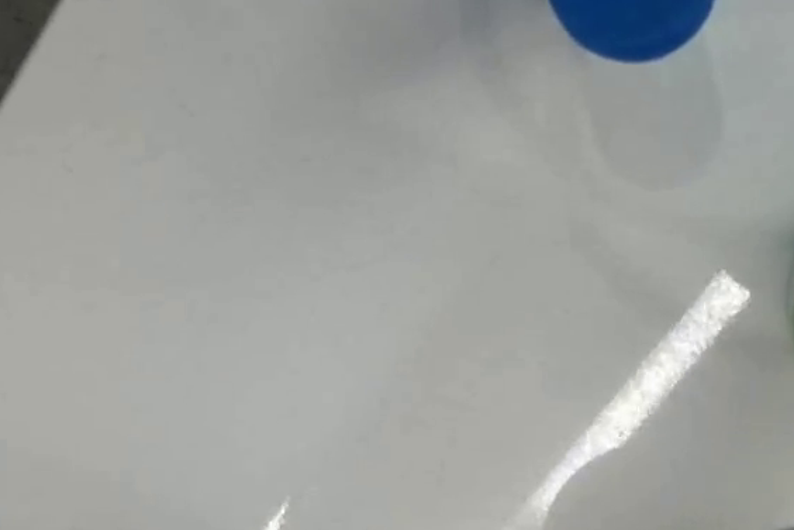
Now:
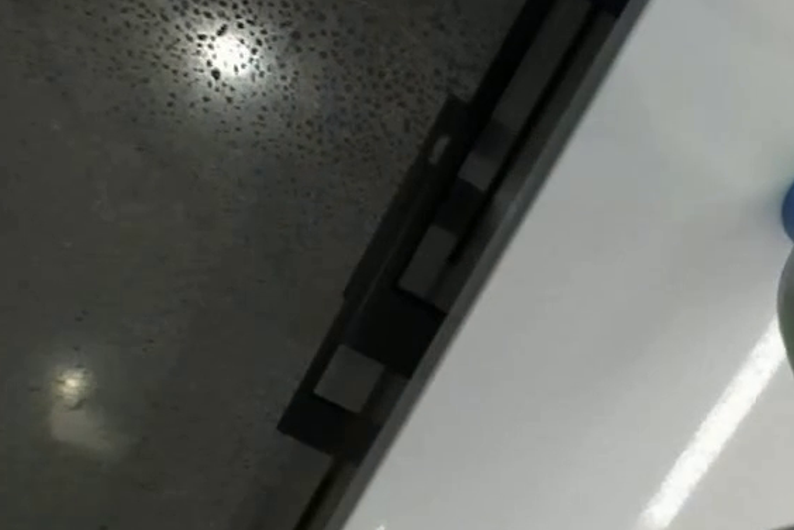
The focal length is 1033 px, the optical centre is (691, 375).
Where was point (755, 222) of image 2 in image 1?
out of view
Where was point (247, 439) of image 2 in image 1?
hidden
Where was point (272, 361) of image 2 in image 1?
hidden
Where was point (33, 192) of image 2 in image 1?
out of view
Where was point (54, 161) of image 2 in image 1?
out of view
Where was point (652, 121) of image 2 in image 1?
out of view
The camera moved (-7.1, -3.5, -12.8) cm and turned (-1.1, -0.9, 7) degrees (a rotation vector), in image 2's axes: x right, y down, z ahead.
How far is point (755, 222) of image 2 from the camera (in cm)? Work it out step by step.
Match in image 1: out of view, so can't triangulate
Depth by eye ≈ 35.2 cm
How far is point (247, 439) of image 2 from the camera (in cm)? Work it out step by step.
Match in image 1: hidden, so can't triangulate
Depth by eye ≈ 127.1 cm
